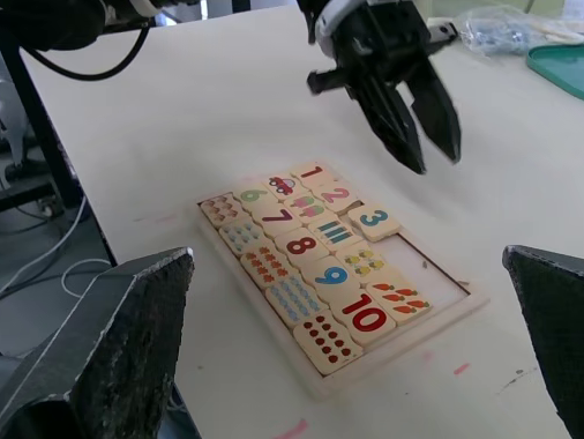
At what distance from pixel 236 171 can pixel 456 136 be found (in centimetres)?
19.4

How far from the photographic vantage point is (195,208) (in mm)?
360

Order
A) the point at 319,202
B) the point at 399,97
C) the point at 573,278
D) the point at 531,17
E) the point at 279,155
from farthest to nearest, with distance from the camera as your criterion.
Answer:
the point at 531,17 > the point at 279,155 > the point at 319,202 > the point at 399,97 > the point at 573,278

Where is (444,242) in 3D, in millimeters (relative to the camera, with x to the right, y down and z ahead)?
(109, 17, 320)

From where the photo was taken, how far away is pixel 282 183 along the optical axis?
380 millimetres

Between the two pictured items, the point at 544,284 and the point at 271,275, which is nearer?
the point at 544,284

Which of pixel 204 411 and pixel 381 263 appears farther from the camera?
pixel 381 263

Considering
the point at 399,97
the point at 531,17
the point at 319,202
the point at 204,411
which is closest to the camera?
the point at 204,411

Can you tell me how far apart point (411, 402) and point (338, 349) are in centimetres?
4.7

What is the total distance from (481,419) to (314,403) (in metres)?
0.083

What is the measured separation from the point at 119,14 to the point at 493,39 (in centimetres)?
50.2

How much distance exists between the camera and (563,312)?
0.078 metres

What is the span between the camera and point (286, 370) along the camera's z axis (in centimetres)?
24.1

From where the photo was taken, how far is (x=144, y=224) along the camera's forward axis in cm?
34.6

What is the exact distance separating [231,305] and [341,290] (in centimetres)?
6.8

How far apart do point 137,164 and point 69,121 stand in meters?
0.128

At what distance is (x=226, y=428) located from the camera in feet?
0.711

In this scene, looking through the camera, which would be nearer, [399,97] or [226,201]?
[399,97]

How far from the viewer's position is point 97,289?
72mm

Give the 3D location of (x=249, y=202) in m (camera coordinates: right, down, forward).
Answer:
(-0.033, -0.012, 0.359)

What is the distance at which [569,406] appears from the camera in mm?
76

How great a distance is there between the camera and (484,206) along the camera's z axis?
0.354m

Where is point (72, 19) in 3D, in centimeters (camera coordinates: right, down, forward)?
(-14.3, -13.0, 30.1)
